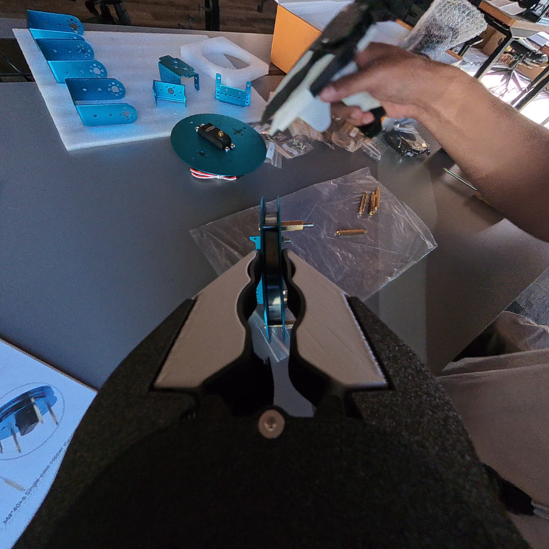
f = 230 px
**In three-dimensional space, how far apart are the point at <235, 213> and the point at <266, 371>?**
Looks like 18.7 cm.

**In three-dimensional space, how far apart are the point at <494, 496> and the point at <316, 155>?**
Looks like 41.5 cm.

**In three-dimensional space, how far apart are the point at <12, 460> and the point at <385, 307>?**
Looks like 34.2 cm.

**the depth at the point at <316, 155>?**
It's about 38.3 cm away.

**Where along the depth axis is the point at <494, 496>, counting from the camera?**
The point at <494, 496> sits about 4.5 cm away.

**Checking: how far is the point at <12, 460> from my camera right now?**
Somewhere near 15.5 cm.

